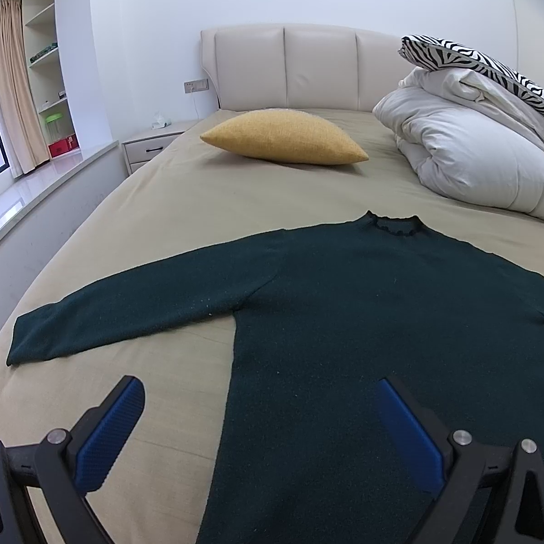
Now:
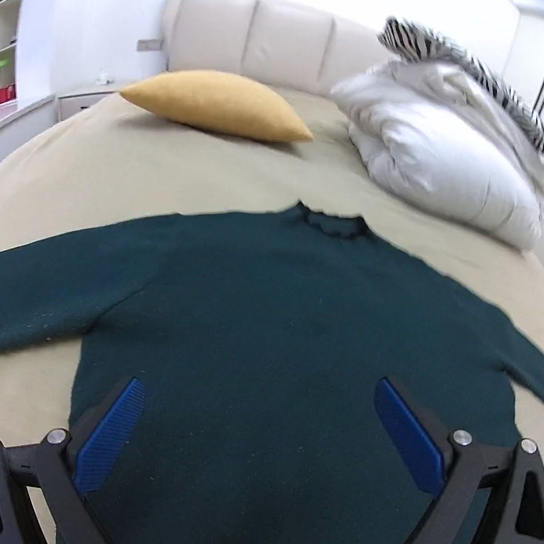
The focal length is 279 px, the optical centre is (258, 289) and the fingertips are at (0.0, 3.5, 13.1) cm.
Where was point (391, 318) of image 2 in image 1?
[448, 288]
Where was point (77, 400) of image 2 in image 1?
[237, 354]
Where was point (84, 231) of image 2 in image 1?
[215, 246]
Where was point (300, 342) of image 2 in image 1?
[384, 307]
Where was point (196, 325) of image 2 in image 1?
[314, 299]
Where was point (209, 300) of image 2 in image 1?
[320, 284]
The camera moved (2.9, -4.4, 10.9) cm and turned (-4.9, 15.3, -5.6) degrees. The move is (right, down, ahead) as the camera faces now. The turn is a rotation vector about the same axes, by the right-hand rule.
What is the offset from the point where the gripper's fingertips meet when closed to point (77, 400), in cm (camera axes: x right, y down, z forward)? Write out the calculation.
In image 1: (237, 354)
Lens distortion: too large to triangulate
Estimated depth ≈ 15.0 cm
Right of the camera ≈ -12.4 cm
Down from the camera ≈ 7.5 cm
From the fingertips = (right, down, depth) - fingertips = (-12.4, 7.5, 15.0) - (0.0, 3.5, 13.1) = (-12.4, 4.0, 1.9) cm
If I closed now, would that point be between the fingertips? no
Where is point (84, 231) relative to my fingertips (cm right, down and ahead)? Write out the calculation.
In image 1: (215, 246)
Lens distortion: too large to triangulate
Estimated depth ≈ 25.4 cm
Right of the camera ≈ -18.8 cm
Down from the camera ≈ -6.3 cm
From the fingertips = (right, down, depth) - fingertips = (-18.8, -6.3, 25.4) - (0.0, 3.5, 13.1) = (-18.8, -9.8, 12.3) cm
If I closed now, would that point be between the fingertips? no
